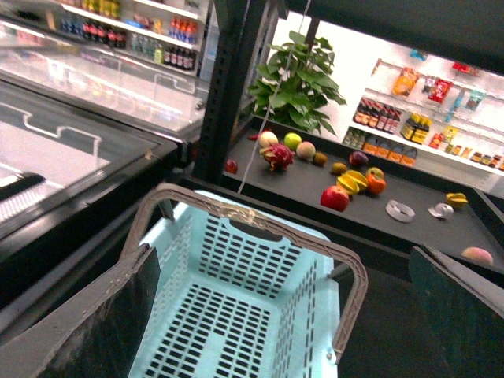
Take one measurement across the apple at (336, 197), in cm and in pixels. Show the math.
Real size ≈ 9.2 cm
Edge pixels: (323, 193), (348, 202)
Size in pixels = √((348 - 323)² + (202 - 193)²) = 27 px
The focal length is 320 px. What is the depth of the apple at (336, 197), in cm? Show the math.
Depth = focal length × real size / size in pixels = 320 × 9.2 / 27 = 109.0 cm
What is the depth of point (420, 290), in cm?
9.6
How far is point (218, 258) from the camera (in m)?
0.659
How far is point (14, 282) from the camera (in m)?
0.443
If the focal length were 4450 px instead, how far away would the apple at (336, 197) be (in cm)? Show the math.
Depth = focal length × real size / size in pixels = 4450 × 9.2 / 27 = 1516.3 cm
